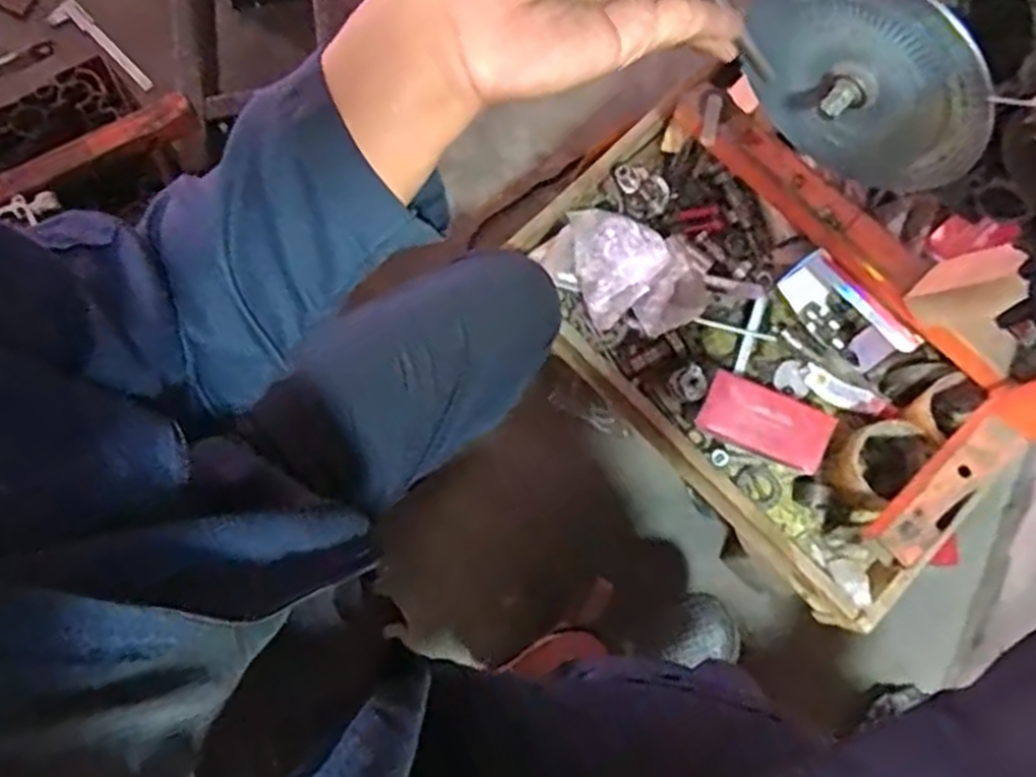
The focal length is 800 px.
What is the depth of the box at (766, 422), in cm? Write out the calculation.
Endpoints: (704, 398), (827, 448)
Real size: about 13.5 cm
Size in pixels = sqrt((827 - 704)^2 + (448 - 398)^2) = 133 px
Depth = focal length * real size / size in pixels = 800 * 13.5 / 133 = 81.2 cm
